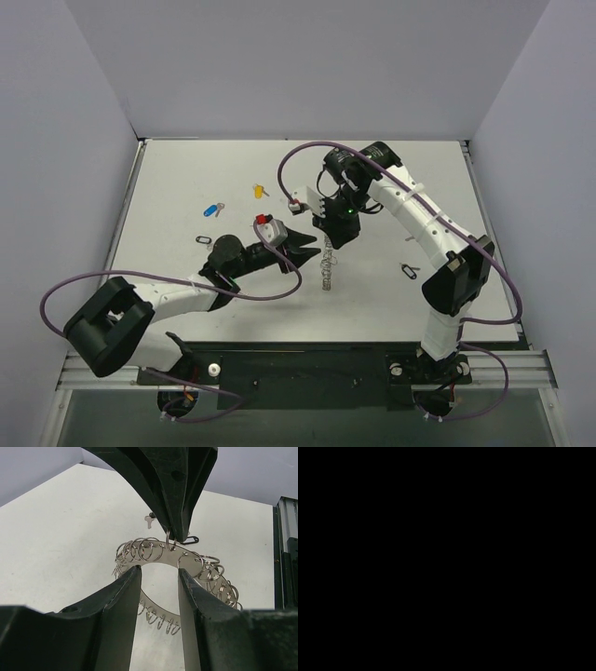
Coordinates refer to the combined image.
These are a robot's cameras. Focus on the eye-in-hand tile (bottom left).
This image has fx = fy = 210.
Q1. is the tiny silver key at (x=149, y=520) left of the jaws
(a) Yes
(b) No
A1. (a) Yes

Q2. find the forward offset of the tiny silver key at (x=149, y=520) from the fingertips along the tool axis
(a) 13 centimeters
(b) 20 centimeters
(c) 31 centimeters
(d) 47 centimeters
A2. (c) 31 centimeters

